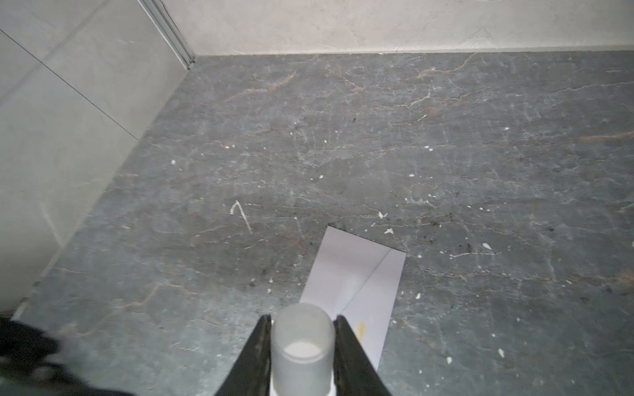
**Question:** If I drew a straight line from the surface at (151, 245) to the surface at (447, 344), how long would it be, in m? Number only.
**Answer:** 0.464

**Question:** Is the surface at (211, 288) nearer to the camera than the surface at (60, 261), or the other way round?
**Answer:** surface at (211, 288)

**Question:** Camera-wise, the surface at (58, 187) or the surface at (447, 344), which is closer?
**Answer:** surface at (447, 344)

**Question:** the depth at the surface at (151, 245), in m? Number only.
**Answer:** 0.400

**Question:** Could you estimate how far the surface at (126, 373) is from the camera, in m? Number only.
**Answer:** 0.313

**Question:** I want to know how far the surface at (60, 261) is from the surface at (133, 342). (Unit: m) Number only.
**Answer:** 0.269

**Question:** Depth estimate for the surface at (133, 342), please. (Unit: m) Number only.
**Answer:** 0.331

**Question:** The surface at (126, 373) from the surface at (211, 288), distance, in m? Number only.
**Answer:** 0.153

